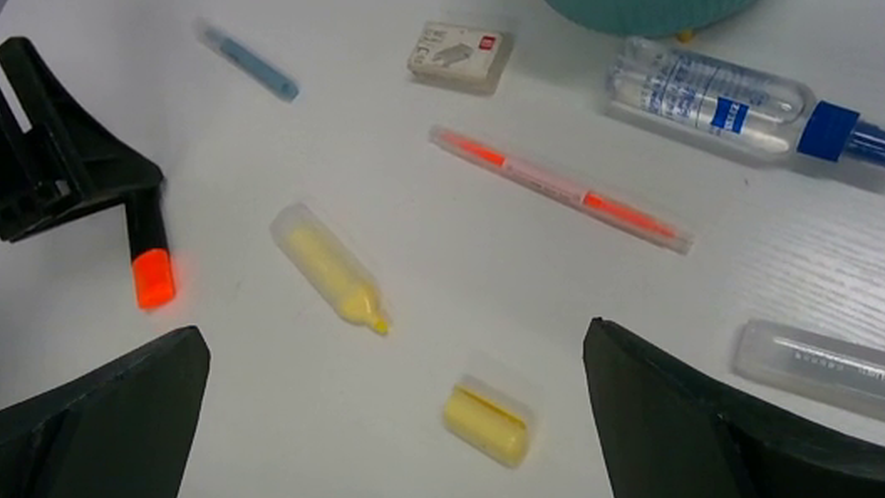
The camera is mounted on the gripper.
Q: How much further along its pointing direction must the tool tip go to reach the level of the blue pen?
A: Looks like 35 centimetres.
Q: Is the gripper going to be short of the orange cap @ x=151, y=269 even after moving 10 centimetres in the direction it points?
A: yes
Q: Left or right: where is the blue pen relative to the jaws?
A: Left, judging by the image.
